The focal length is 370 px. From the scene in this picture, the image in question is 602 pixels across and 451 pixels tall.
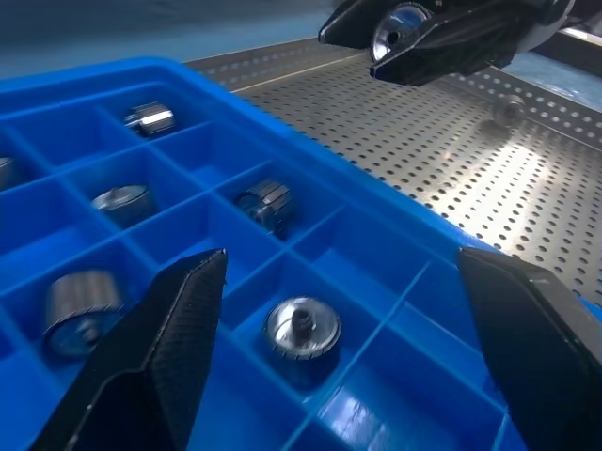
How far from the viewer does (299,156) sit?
0.21 m

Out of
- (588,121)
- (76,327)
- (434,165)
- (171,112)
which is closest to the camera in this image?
(76,327)

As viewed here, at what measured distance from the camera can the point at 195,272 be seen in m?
0.08

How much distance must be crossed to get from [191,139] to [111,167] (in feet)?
0.18

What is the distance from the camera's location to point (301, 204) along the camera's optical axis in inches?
8.87

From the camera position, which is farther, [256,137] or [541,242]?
[541,242]

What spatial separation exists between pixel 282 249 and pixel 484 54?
0.13 metres

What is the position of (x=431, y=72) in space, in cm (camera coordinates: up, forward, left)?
(6.7, 15.6, -5.7)

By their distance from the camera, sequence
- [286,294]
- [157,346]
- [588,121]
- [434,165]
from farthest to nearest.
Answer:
1. [588,121]
2. [434,165]
3. [286,294]
4. [157,346]

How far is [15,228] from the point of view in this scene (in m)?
0.18

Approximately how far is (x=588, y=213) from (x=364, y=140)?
0.21 m

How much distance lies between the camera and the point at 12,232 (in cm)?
17.9

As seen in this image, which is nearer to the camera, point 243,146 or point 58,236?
point 58,236

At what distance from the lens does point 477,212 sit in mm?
309

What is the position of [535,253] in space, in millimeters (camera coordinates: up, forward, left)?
(-19, 277, -181)

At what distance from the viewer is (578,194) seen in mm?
351

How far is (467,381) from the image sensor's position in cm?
14.4

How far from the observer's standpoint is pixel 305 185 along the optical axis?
0.22 m

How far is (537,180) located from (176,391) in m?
0.41

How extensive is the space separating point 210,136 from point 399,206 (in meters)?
0.14

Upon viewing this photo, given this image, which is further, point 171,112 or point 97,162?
point 171,112

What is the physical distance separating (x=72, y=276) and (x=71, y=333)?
0.072 ft

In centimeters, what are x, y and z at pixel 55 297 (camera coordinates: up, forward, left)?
(-2.6, 14.0, 9.3)
